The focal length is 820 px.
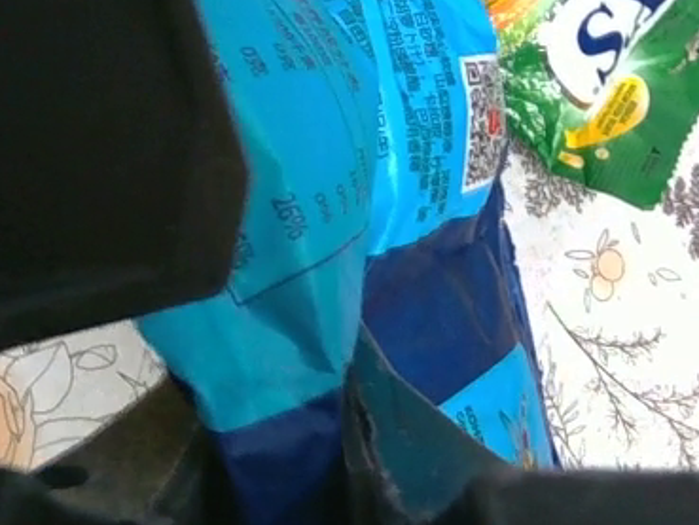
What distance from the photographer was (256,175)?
8.7cm

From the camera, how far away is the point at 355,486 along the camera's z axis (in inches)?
2.88

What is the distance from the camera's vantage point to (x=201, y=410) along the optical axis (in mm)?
89

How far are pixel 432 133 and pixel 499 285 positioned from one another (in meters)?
0.050

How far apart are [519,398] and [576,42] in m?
0.102

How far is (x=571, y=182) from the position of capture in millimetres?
251

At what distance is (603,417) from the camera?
25.5cm

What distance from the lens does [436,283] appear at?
0.174 meters

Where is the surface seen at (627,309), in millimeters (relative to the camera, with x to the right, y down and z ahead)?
(85, 14, 258)

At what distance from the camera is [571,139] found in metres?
0.235

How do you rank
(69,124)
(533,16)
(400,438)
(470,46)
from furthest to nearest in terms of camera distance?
(533,16) > (470,46) > (400,438) > (69,124)

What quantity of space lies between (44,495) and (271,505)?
0.056 meters

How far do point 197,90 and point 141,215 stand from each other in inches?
0.41

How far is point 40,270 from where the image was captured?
5.2 centimetres

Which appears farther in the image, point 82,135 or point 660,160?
point 660,160

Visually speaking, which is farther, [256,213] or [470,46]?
[470,46]

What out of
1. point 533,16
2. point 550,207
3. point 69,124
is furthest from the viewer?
point 550,207

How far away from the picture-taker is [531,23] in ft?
0.733

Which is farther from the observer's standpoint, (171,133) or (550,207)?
(550,207)

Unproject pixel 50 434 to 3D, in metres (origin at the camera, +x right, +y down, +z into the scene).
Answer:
(-0.073, 0.042, 0.195)

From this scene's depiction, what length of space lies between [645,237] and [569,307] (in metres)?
0.035

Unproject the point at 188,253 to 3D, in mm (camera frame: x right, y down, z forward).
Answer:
(-13, -1, 66)

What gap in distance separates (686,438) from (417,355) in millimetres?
140
